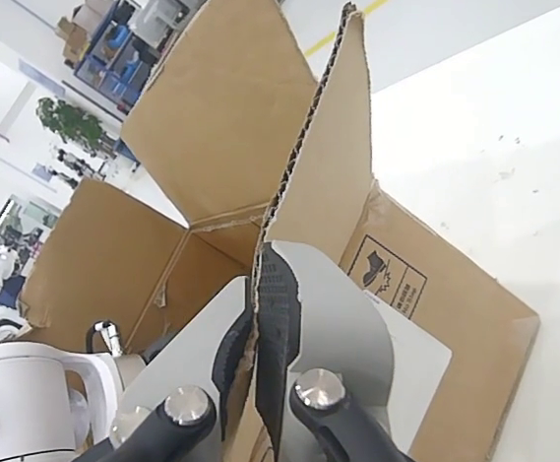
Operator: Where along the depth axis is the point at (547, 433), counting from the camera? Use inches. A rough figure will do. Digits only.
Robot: 10
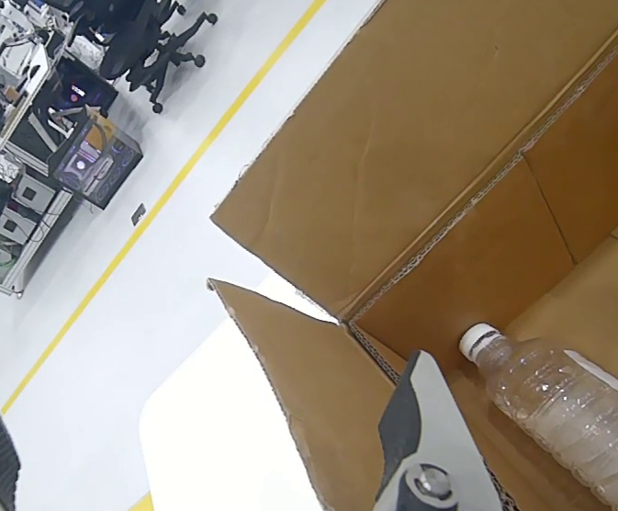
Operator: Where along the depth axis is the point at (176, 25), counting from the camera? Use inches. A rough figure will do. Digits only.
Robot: 135
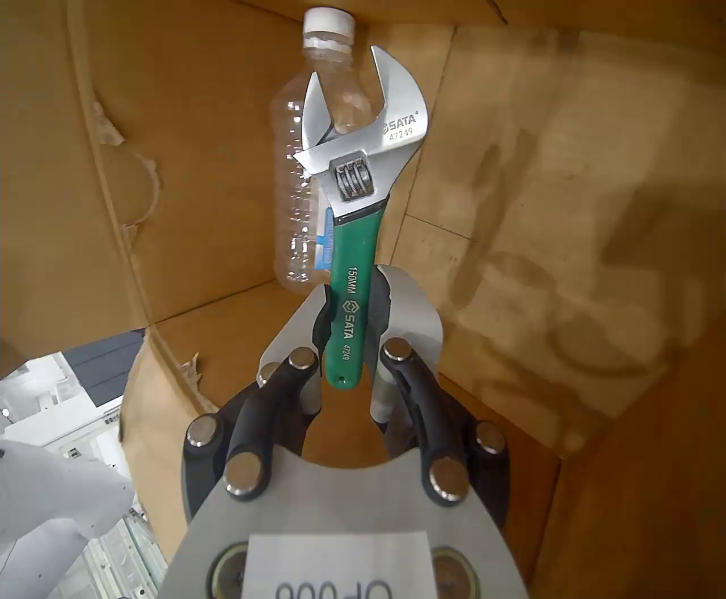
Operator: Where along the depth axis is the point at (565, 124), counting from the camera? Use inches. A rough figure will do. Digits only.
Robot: 5
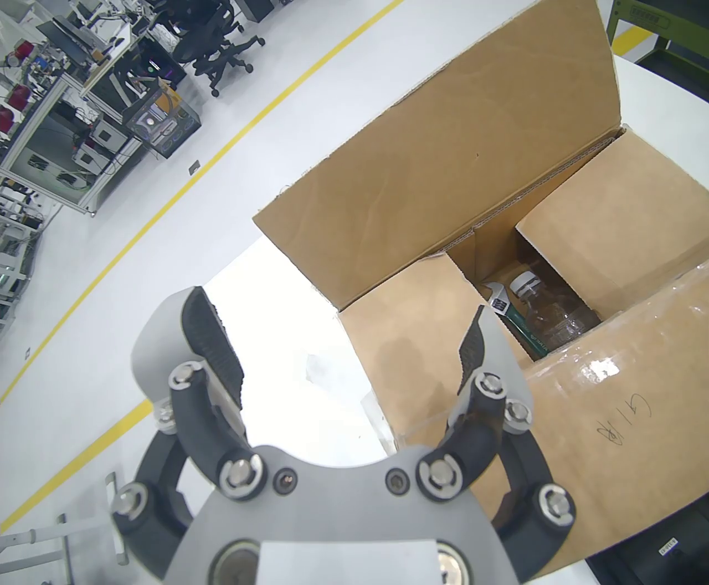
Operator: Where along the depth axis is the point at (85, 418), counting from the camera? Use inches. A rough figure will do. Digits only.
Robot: 68
